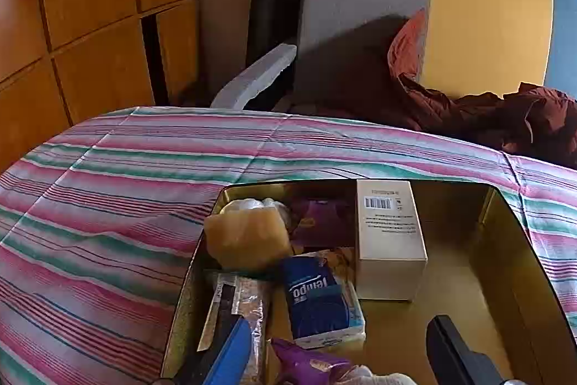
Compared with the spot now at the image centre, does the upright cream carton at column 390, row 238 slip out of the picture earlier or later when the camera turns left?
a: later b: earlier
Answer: b
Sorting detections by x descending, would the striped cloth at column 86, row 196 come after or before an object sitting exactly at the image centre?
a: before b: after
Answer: b
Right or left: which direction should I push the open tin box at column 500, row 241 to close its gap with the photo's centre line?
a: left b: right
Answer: a
